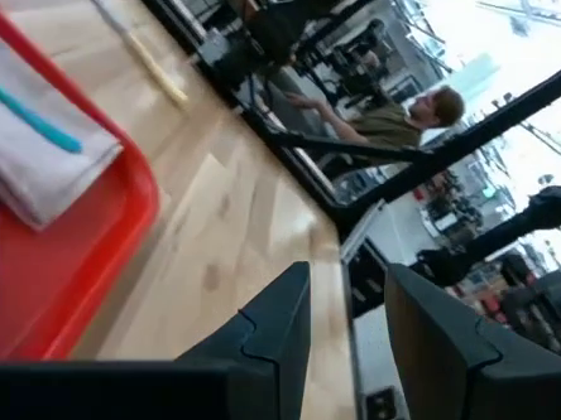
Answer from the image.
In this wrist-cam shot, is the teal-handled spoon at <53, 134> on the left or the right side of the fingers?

Left.

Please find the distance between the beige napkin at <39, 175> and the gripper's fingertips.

257 millimetres.

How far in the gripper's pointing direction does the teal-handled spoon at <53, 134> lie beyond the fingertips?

217 millimetres.

